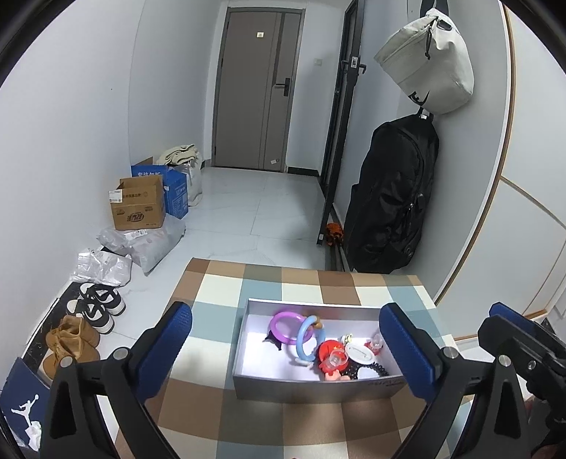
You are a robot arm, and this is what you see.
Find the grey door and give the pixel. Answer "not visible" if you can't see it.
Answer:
<259, 92>
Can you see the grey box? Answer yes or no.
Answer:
Yes
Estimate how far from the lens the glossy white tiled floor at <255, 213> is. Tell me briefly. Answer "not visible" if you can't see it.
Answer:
I'd say 1.556m.
